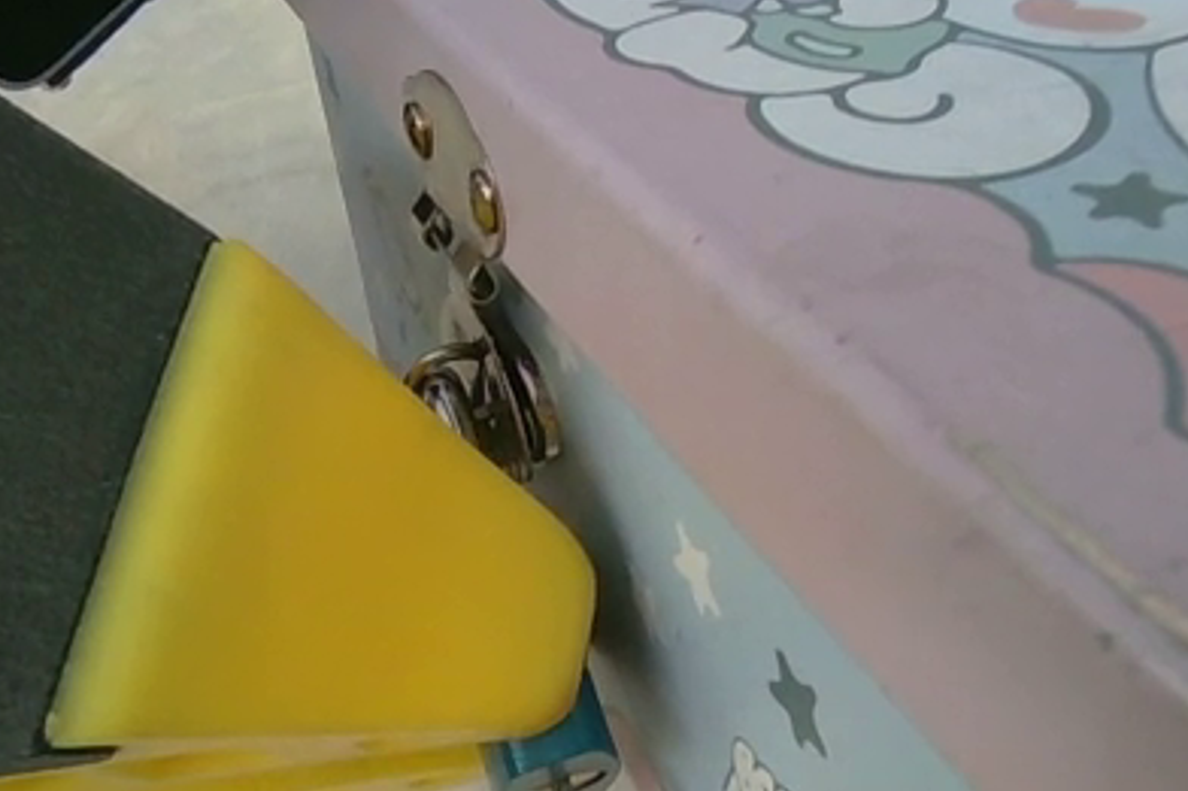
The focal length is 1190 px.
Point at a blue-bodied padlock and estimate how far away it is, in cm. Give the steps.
Position in the image: (577, 753)
Endpoints: (491, 778), (608, 727)
Size in pixels = √((608 − 491)² + (778 − 727)²) = 128 px
Actual size ≈ 1.0 cm
Depth = focal length × actual size ÷ size in pixels = 1190 × 1.0 ÷ 128 = 9.3 cm
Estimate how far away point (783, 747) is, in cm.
8.8
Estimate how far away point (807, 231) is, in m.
0.063
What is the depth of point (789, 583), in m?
0.069
